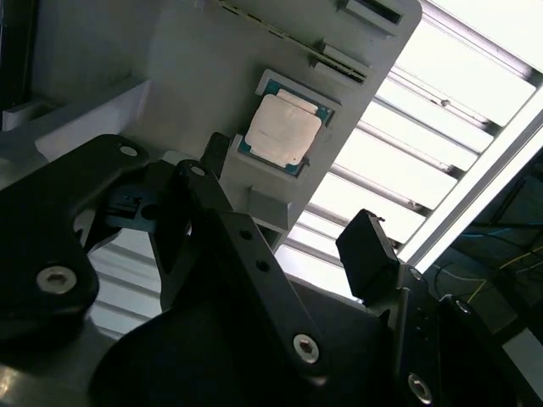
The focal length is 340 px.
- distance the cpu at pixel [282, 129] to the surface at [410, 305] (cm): 16
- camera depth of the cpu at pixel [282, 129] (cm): 23
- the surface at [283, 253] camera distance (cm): 31
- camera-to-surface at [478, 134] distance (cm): 25
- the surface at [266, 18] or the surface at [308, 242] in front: surface at [266, 18]
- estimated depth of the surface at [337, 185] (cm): 27
